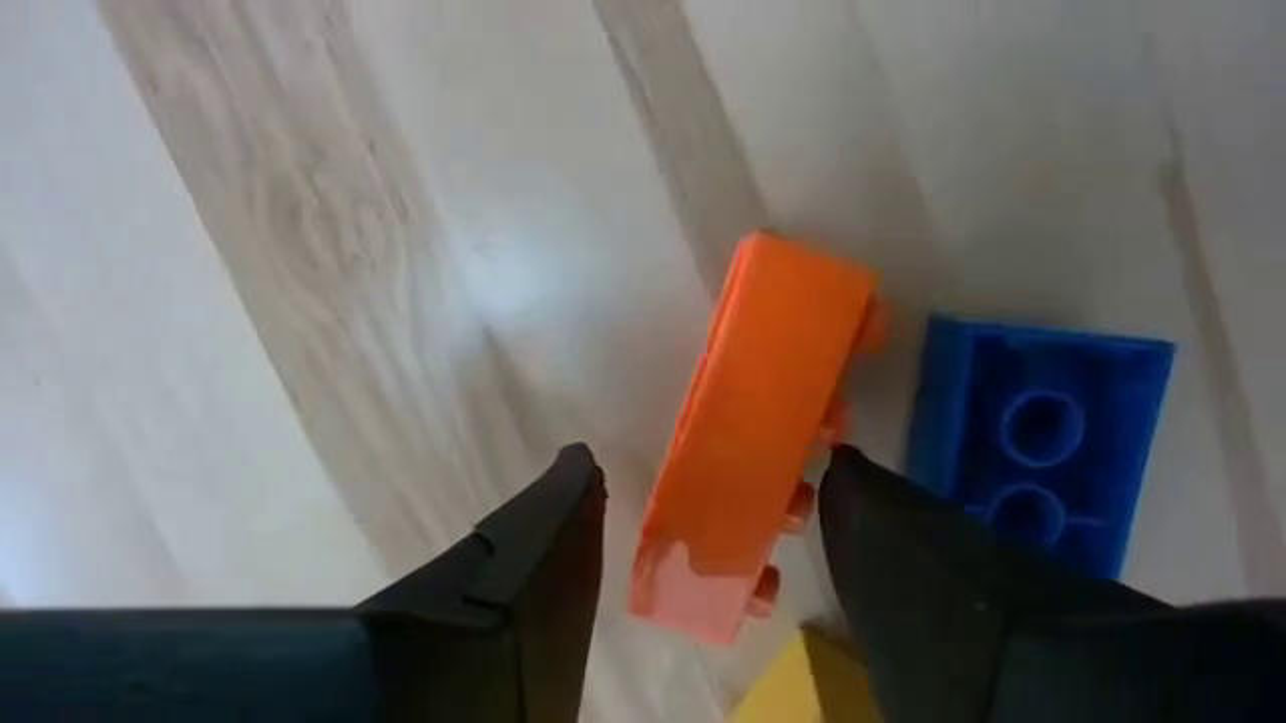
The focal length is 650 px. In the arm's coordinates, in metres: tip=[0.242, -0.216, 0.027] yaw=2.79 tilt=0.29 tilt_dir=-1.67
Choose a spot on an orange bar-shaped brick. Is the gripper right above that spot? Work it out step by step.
Orange bar-shaped brick: at (754, 432)
Spot straight below the gripper: (709, 480)
Error right in the picture ≈ 0.007 m
Error up in the picture ≈ 0.009 m
Picture right, in the arm's axes = (cos(yaw), sin(yaw)) = (cos(2.79), sin(2.79)) = (-0.939, 0.344)
Picture up, in the arm's axes = (-sin(yaw), cos(yaw)) = (-0.344, -0.939)
Move = error right · picture right + error up · picture up = 0.007 · (-0.939, 0.344) + 0.009 · (-0.344, -0.939) = (-0.010, -0.006) m
Goal = tip + move = (0.242, -0.216) + (-0.010, -0.006) = (0.232, -0.222) m
Distance to move = √((-0.010)² + (-0.006)²) = 0.012 m
Lined up (within 0.02 m)? 0.012 < 0.02, so yes
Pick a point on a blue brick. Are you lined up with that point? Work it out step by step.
Blue brick: at (1035, 432)
Spot straight below the gripper: (709, 480)
Error right in the picture ≈ 0.052 m
Error up in the picture ≈ 0.009 m
Picture right, in the arm's axes = (cos(yaw), sin(yaw)) = (cos(2.79), sin(2.79)) = (-0.939, 0.344)
Picture up, in the arm's axes = (-sin(yaw), cos(yaw)) = (-0.344, -0.939)
Move = error right · picture right + error up · picture up = 0.052 · (-0.939, 0.344) + 0.009 · (-0.344, -0.939) = (-0.052, 0.009) m
Goal = tip + move = (0.242, -0.216) + (-0.052, 0.009) = (0.190, -0.207) m
Distance to move = √((-0.052)² + 0.009²) = 0.053 m
Lined up (within 0.02 m)? 0.053 ≥ 0.02, so no
